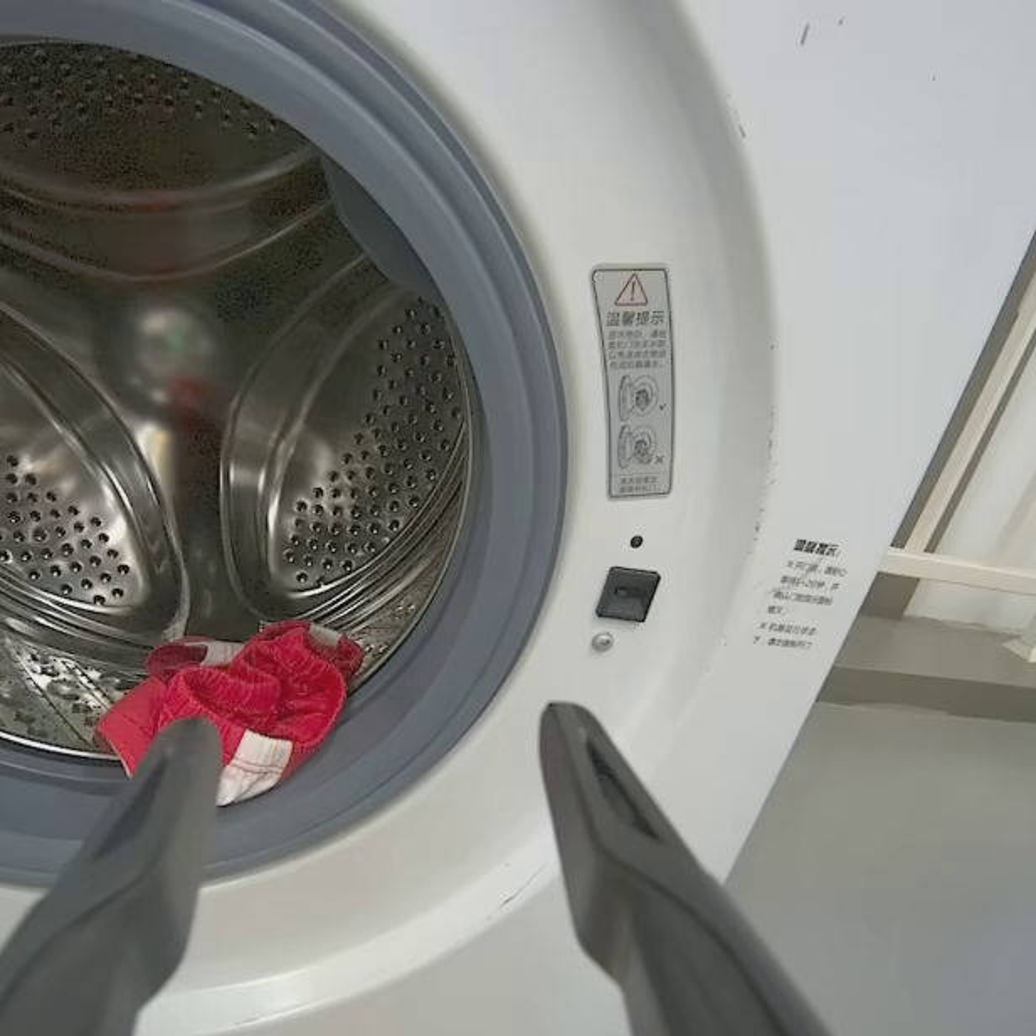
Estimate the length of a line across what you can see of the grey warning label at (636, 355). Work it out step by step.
Real span ≈ 7.7 cm
Edge pixels: (630, 267), (648, 495)
Span in the image = √((648 − 630)² + (495 − 267)²) = 229 px
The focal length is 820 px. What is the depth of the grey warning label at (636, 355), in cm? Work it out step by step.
Distance = focal length × real span ÷ span in the image = 820 × 7.7 ÷ 229 = 27.6 cm
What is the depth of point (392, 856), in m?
0.344
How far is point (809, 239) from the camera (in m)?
0.240
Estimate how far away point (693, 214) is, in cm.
24.3
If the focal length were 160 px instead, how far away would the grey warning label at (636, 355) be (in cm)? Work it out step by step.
Distance = focal length × real span ÷ span in the image = 160 × 7.7 ÷ 229 = 5.4 cm
